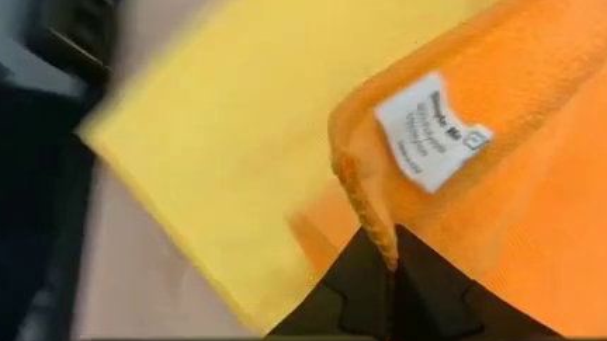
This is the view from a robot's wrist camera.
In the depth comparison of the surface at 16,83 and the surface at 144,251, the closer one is the surface at 144,251.
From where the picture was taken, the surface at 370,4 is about 269 mm away.
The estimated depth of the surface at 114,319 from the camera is 261 mm.
